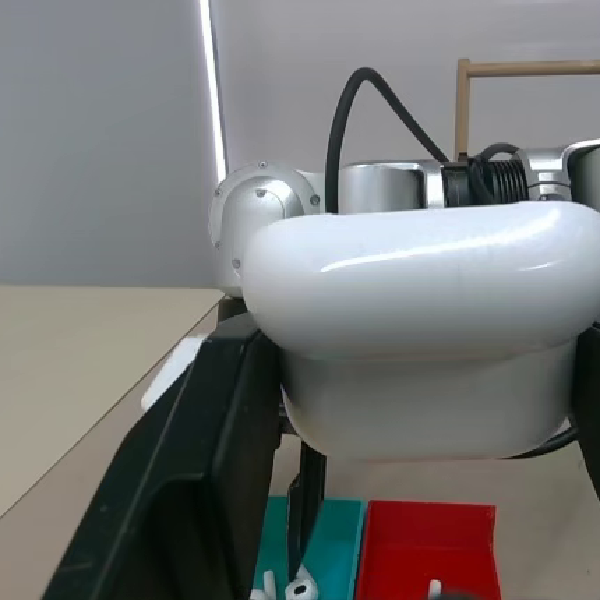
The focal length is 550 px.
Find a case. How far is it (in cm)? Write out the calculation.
Pixel: (426, 309)
Edge pixels: (277, 345), (591, 325)
Size in pixels = sqrt((591 - 277)^2 + (345 - 325)^2) = 315 px
True size: about 4.5 cm
Depth = focal length * true size / size in pixels = 550 * 4.5 / 315 = 7.9 cm
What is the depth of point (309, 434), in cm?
9.4
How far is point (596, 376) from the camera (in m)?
0.09
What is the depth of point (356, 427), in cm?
9.2
